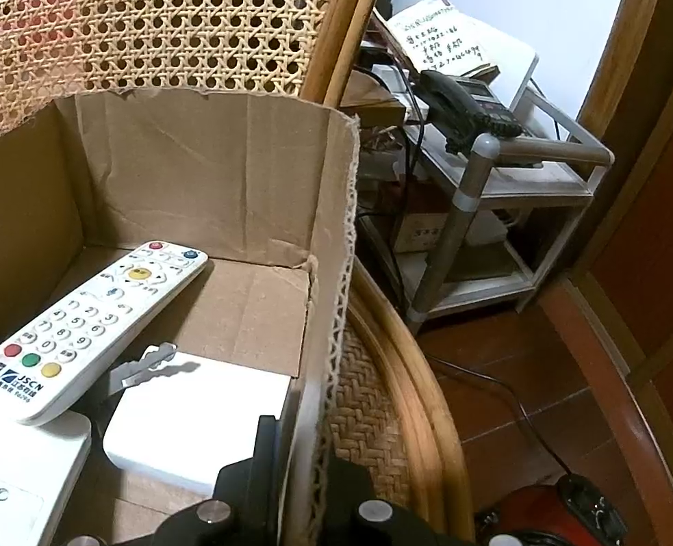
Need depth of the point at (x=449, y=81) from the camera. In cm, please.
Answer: Approximately 63.8 cm.
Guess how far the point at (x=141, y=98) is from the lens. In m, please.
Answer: Depth: 0.180 m.
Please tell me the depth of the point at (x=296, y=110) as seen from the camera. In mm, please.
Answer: Its depth is about 181 mm.
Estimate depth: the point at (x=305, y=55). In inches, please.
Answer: It's 9.3 in away.
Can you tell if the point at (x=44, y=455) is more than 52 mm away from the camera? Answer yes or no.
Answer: Yes.
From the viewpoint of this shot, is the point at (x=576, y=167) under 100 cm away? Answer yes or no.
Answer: Yes.
